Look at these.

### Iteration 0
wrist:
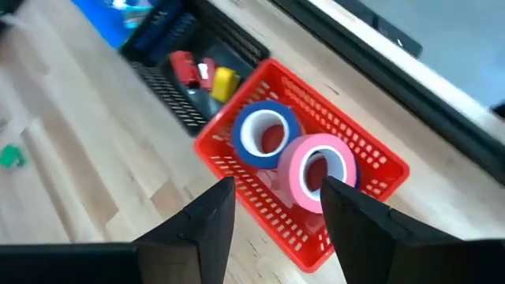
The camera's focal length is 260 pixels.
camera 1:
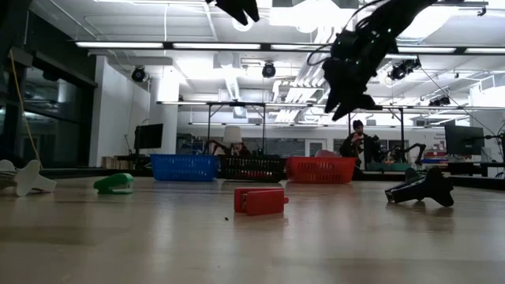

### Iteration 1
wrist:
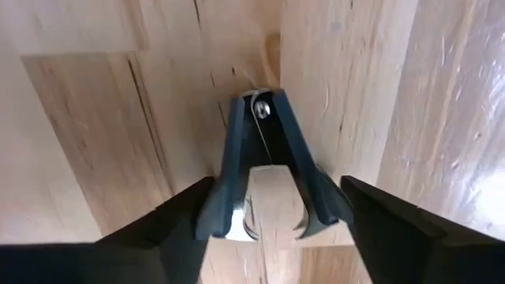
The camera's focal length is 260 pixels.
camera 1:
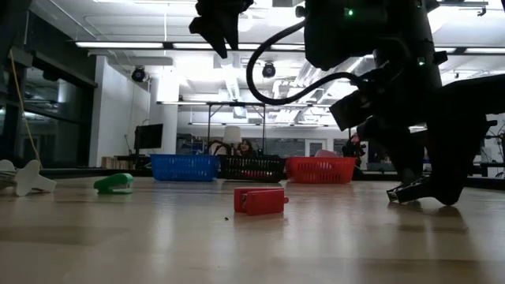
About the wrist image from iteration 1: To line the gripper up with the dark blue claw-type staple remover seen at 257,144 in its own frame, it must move 25mm up.
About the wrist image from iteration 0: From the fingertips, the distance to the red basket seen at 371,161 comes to 152mm.
